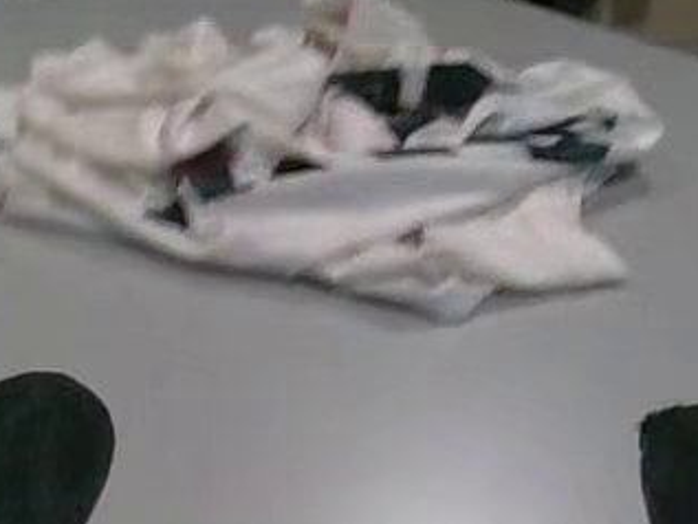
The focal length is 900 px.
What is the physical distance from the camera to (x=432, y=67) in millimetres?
461

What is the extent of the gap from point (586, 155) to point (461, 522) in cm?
25.8

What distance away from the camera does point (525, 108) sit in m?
0.462

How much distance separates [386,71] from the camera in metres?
0.478

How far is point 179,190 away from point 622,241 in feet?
0.662

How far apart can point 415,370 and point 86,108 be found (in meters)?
0.244

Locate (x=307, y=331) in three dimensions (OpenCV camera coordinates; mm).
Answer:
(-15, 25, 318)

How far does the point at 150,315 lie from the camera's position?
316 mm

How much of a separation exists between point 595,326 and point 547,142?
0.427 ft

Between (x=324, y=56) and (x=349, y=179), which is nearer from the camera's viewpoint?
(x=349, y=179)

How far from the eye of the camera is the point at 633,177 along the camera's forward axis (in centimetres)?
50.1

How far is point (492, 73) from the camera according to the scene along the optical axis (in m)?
0.464

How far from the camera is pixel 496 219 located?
39.1cm

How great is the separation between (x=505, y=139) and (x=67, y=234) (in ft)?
0.678

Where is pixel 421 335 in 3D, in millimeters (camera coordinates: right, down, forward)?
(26, 27, 325)

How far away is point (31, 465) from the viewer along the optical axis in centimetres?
7.9

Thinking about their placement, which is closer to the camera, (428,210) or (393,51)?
(428,210)

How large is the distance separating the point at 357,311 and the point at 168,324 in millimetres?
70

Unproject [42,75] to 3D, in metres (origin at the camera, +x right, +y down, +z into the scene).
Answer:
(-0.173, -0.104, 0.513)

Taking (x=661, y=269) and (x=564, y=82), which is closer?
(x=661, y=269)

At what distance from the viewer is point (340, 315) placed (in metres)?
0.330
